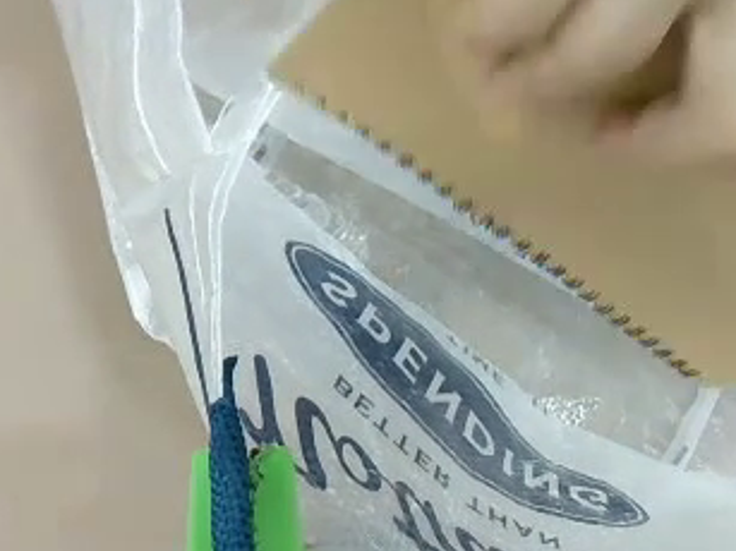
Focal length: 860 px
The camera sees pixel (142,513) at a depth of 0.332m.
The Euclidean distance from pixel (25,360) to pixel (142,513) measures 0.079m.
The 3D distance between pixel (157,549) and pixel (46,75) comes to 0.207m.
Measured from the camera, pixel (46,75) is 0.351m away.
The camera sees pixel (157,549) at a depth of 0.331m.
